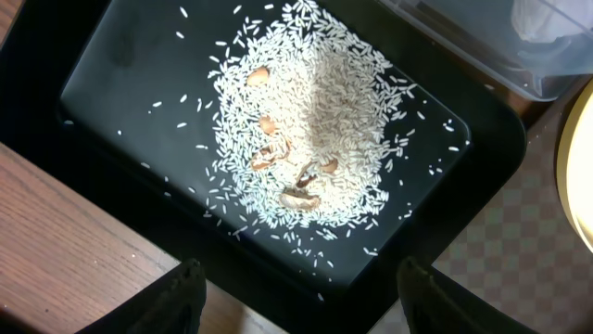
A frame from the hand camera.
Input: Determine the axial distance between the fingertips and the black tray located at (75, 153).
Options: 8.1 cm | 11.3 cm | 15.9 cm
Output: 11.3 cm
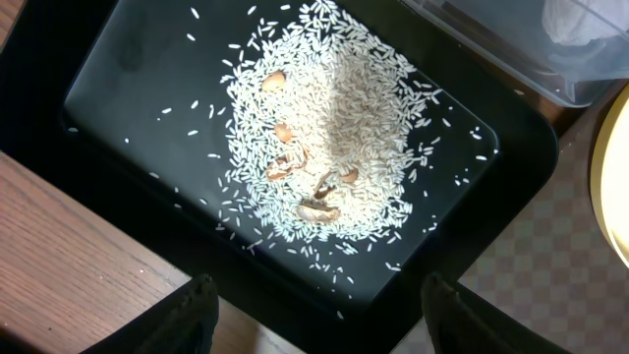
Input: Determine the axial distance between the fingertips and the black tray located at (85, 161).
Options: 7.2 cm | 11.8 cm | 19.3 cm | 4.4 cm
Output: 11.8 cm
